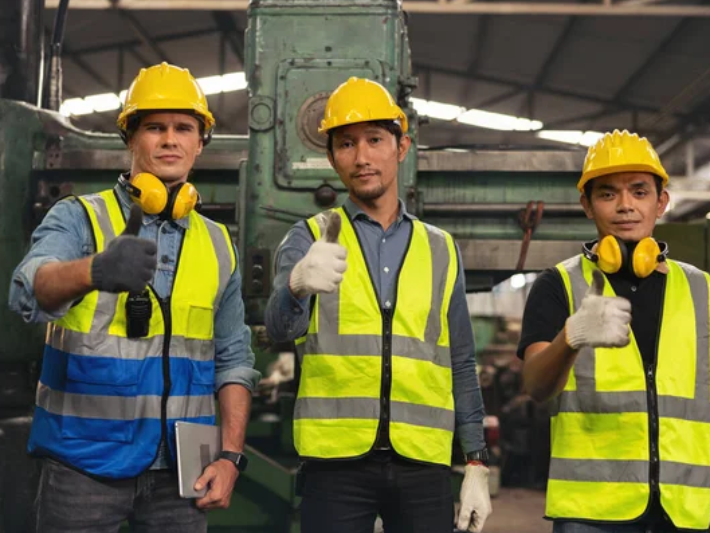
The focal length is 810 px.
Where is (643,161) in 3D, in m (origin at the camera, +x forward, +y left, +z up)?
(1.82, -0.65, 0.24)

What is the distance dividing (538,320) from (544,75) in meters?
8.46

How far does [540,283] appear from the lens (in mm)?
1842

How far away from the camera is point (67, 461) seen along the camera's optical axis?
1578 millimetres

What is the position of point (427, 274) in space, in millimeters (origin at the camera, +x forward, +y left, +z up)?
(1899, -171, -19)

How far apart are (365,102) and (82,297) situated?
798 millimetres

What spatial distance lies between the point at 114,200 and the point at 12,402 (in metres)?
1.59

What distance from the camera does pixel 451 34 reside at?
8.98 meters

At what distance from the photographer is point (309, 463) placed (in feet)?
5.96

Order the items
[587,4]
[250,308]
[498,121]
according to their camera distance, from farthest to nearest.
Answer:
[498,121] → [587,4] → [250,308]

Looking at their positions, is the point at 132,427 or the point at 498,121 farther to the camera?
the point at 498,121

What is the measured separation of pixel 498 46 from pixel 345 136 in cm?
763

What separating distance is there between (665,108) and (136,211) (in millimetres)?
8827

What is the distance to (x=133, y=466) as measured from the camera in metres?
1.59

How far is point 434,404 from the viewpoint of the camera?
6.01ft

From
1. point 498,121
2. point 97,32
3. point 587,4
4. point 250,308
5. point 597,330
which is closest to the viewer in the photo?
point 597,330

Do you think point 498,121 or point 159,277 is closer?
point 159,277

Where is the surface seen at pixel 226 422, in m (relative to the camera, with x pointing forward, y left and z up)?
(1.78, 0.28, -0.34)

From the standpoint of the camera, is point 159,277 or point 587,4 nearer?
point 159,277

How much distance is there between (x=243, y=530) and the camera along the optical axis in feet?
11.7

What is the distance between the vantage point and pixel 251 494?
3.55 metres

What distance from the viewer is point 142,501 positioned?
64.4 inches

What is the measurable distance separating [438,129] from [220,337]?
10.3 meters
